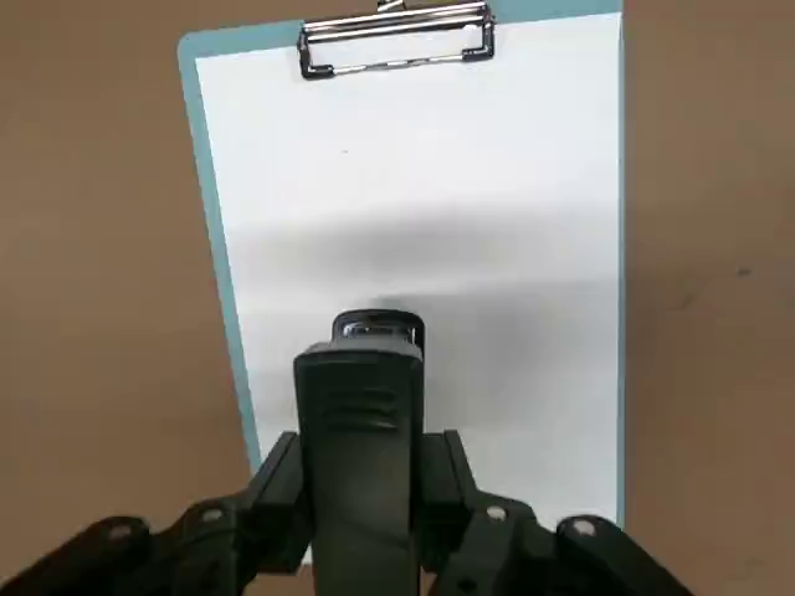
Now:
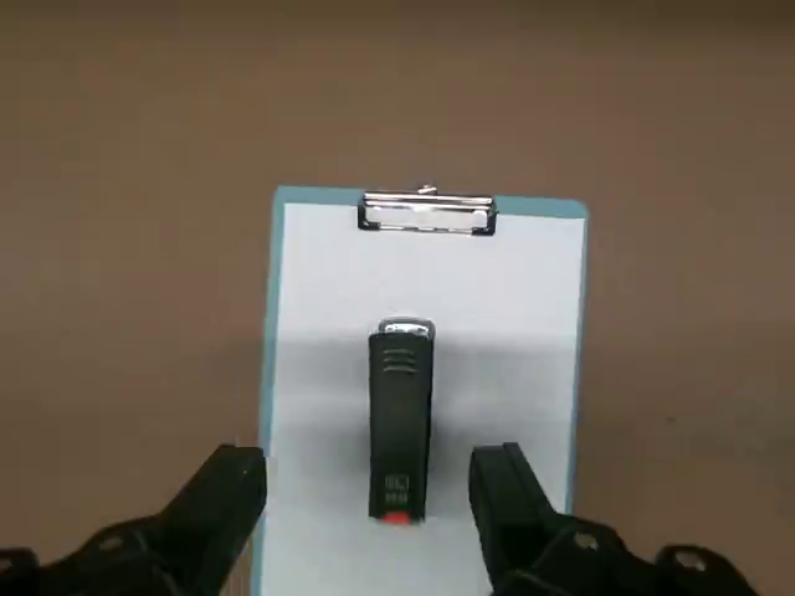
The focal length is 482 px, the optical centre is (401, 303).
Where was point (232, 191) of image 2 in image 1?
[118, 54]
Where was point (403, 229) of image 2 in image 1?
[365, 68]
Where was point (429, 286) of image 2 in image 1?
[414, 146]
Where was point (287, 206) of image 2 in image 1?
[200, 63]
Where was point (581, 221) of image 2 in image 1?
[617, 17]
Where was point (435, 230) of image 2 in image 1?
[410, 63]
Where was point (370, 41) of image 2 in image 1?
out of view
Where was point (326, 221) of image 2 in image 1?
[255, 76]
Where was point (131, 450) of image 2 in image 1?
[85, 413]
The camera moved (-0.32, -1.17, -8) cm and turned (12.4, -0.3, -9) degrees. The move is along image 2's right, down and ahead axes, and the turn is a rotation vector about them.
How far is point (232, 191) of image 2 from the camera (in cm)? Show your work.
Same point in image 1: (118, 54)
Lens distortion: small
Corrected for the turn = (118, 54) rotated by (-12.4, 0.3, 9) degrees = (177, 139)
Parallax in x = 177 - 232 = -55 px
Pixels from centre = 177 - 401 = -224 px
Depth = (focal length * move right - pixels from centre * move ahead) / parallax = (482 * (-0.32) - (-224) * (-8)) / (-55) = (-154.24 - 1792) / (-55) = -1946.24 / (-55) = 35.4 cm
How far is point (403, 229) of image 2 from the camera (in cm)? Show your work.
Same point in image 1: (365, 68)
Lens distortion: small
Corrected for the turn = (365, 68) rotated by (-12.4, 0.3, 9) degrees = (397, 184)
Parallax in y = 184 - 229 = -45 px
Pixels from centre = 184 - 303 = -119 px
Depth = (focal length * move down - pixels from centre * move ahead) / parallax = (482 * (-1.17) - (-119) * (-8)) / (-45) = (-563.94 - 952) / (-45) = -1515.94 / (-45) = 33.7 cm
